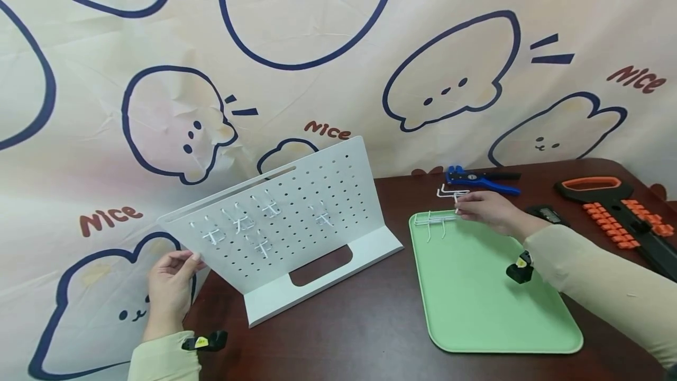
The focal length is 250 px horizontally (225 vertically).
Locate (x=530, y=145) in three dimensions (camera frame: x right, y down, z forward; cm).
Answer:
(46.0, -12.6, 62.6)

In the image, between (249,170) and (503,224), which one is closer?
(503,224)

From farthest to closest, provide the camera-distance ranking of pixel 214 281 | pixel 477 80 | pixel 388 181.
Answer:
pixel 388 181
pixel 214 281
pixel 477 80

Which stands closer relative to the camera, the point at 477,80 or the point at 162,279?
the point at 162,279

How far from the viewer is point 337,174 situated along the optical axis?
1.543 ft

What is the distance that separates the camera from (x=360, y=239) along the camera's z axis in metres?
0.585

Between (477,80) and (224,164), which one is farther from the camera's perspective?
(224,164)

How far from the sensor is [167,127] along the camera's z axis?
0.494 metres

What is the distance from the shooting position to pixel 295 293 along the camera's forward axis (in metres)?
0.516

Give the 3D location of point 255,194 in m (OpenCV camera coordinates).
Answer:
(-0.149, 0.006, 0.420)

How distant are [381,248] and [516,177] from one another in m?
0.402

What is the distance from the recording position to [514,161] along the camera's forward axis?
67.1cm

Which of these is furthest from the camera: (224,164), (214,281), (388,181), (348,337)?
(388,181)

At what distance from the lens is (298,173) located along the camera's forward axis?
1.433ft

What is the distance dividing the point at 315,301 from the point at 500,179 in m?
0.545

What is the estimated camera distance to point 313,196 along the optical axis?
1.557 feet

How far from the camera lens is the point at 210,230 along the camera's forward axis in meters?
0.418

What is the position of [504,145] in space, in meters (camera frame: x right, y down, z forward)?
(0.404, -0.127, 0.638)

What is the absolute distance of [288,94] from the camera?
0.507 meters

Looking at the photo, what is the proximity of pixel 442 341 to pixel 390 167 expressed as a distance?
0.453m

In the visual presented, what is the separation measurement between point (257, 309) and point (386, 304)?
25.7cm

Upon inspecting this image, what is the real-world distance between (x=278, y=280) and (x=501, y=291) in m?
0.433

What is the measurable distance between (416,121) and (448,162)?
7.04 inches
